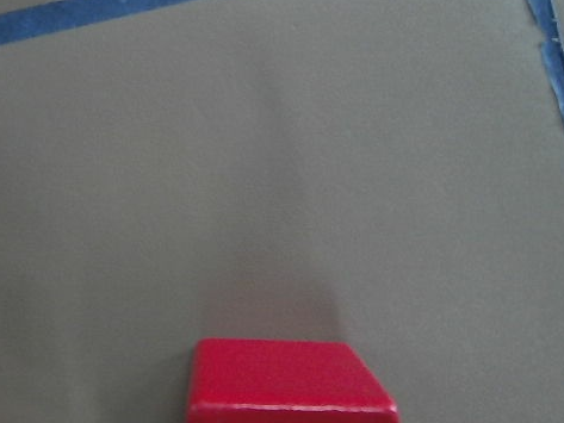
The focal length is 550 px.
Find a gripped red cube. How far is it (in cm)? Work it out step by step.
Location: (245, 380)
Endpoints: (191, 380), (377, 380)
Size in pixels = 377 − 191 = 186 px
True size ≈ 4.8 cm
Depth = focal length × true size ÷ size in pixels = 550 × 4.8 ÷ 186 = 14.2 cm
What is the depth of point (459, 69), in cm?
18.6
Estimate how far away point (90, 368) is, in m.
0.174
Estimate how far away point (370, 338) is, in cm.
17.8
